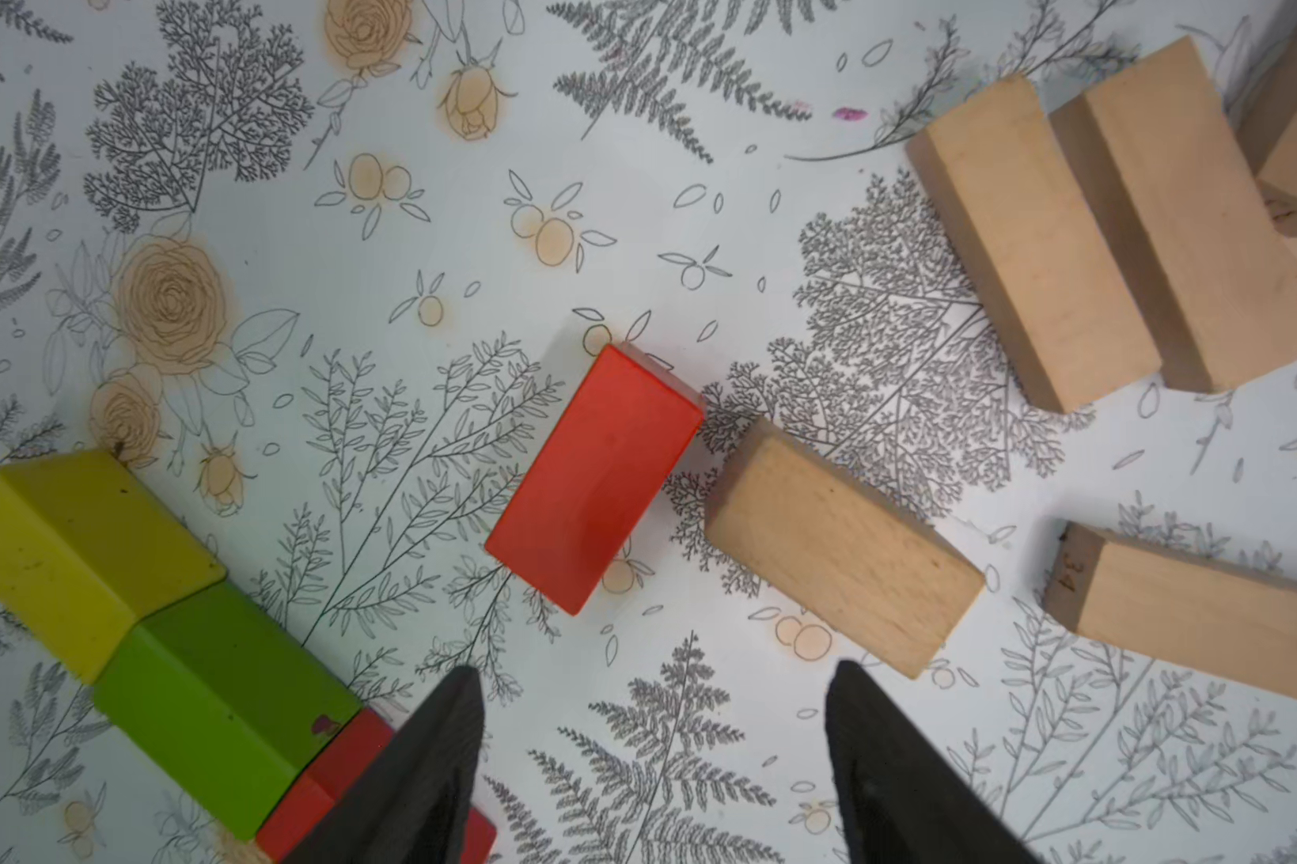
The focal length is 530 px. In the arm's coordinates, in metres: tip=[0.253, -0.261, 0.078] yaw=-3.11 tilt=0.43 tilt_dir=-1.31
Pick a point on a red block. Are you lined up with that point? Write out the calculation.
Red block: pixel (625, 430)
Going straight down, the gripper lands at: (669, 555)
Gap right in the picture ≈ -0.009 m
Gap up in the picture ≈ 0.038 m
Picture right, in the arm's axes = (cos(yaw), sin(yaw)) = (cos(-3.11), sin(-3.11)) = (-1.000, -0.032)
Picture up, in the arm's axes = (-sin(yaw), cos(yaw)) = (0.032, -1.000)
Move = gap right × picture right + gap up × picture up = -0.009 × (-1.000, -0.032) + 0.038 × (0.032, -1.000) = (0.010, -0.038) m
Goal = tip + move = (0.253, -0.261) + (0.010, -0.038) = (0.263, -0.299) m
Length of the move = √(0.010² + (-0.038)²) = 0.039 m
Lined up (within 0.02 m)? 0.039 ≥ 0.02, so no
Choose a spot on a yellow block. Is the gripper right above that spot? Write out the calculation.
Yellow block: pixel (66, 536)
Going straight down, the gripper lands at: (669, 555)
Gap right in the picture ≈ -0.169 m
Gap up in the picture ≈ 0.008 m
Picture right, in the arm's axes = (cos(yaw), sin(yaw)) = (cos(-3.11), sin(-3.11)) = (-1.000, -0.032)
Picture up, in the arm's axes = (-sin(yaw), cos(yaw)) = (0.032, -1.000)
Move = gap right × picture right + gap up × picture up = -0.169 × (-1.000, -0.032) + 0.008 × (0.032, -1.000) = (0.169, -0.003) m
Goal = tip + move = (0.253, -0.261) + (0.169, -0.003) = (0.422, -0.264) m
Length of the move = √(0.169² + (-0.003)²) = 0.169 m
Lined up (within 0.02 m)? 0.169 ≥ 0.02, so no
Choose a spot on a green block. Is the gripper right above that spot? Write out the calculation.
Green block: pixel (224, 700)
Going straight down, the gripper lands at: (669, 555)
Gap right in the picture ≈ -0.123 m
Gap up in the picture ≈ -0.034 m
Picture right, in the arm's axes = (cos(yaw), sin(yaw)) = (cos(-3.11), sin(-3.11)) = (-1.000, -0.032)
Picture up, in the arm's axes = (-sin(yaw), cos(yaw)) = (0.032, -1.000)
Move = gap right × picture right + gap up × picture up = -0.123 × (-1.000, -0.032) + (-0.034) × (0.032, -1.000) = (0.122, 0.038) m
Goal = tip + move = (0.253, -0.261) + (0.122, 0.038) = (0.375, -0.223) m
Length of the move = √(0.122² + 0.038²) = 0.128 m
Lined up (within 0.02 m)? 0.128 ≥ 0.02, so no
